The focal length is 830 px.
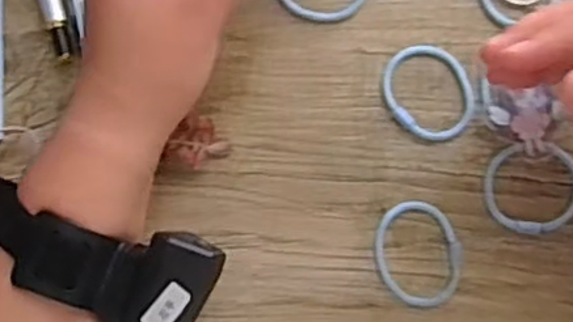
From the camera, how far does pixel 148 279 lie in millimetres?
373

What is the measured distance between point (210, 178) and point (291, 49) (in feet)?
0.266

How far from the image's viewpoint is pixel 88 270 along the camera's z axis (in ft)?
1.206

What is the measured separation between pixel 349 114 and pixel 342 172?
1.20 inches

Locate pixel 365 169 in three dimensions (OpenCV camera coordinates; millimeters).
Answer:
(40, 5, 432)

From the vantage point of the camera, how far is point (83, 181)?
0.365 meters

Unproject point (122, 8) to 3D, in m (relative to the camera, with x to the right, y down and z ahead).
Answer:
(-0.073, -0.068, 0.372)

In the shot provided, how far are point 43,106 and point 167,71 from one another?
10.3 centimetres

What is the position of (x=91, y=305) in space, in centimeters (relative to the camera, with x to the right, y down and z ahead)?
(-9.0, 6.7, 37.4)

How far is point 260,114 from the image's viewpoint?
437 mm

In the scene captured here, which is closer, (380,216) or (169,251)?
(169,251)

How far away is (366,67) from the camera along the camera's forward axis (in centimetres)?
44.0

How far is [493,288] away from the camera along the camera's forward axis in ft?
1.388

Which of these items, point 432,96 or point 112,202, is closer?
point 112,202

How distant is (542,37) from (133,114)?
17.5 centimetres

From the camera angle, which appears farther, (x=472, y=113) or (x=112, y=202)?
(x=472, y=113)

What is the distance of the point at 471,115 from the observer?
0.433m

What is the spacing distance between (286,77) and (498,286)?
0.153 metres

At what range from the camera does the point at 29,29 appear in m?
0.450

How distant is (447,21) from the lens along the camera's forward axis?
1.457ft
